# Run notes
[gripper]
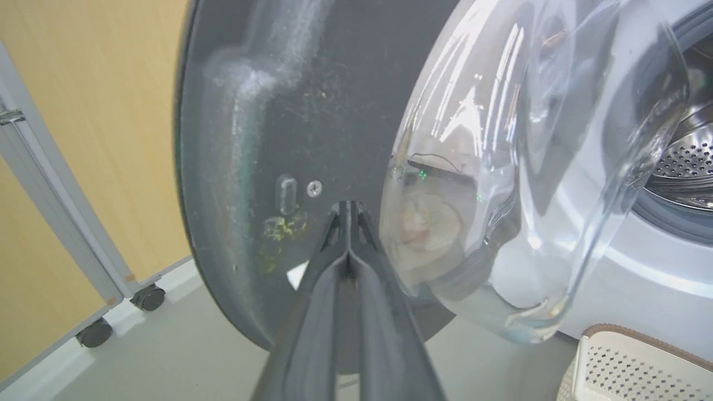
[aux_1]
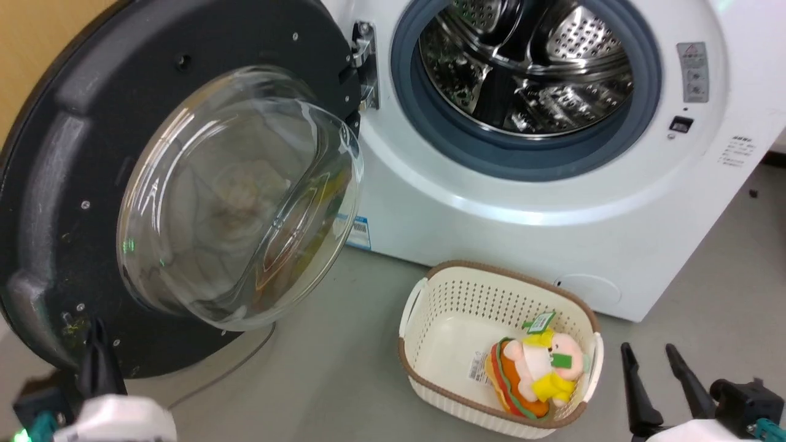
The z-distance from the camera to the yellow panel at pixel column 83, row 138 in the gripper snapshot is fifty-three centimetres.
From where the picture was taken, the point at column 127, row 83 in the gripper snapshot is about fifty-six centimetres away.
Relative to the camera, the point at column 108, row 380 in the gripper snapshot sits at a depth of fifty-five centimetres.
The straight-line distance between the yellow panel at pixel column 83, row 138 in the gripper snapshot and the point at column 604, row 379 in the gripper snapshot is one hundred eleven centimetres.
